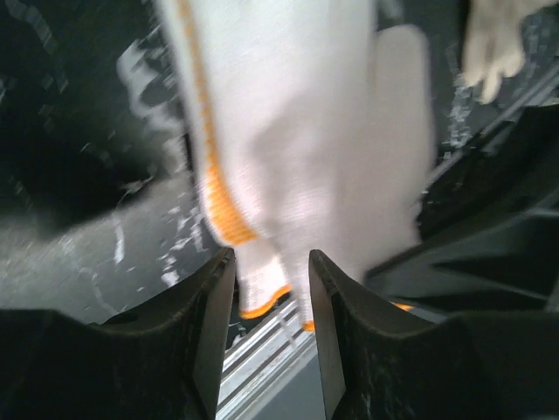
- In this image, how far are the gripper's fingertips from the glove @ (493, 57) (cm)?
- 33.4 centimetres
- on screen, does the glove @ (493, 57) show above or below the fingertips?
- above
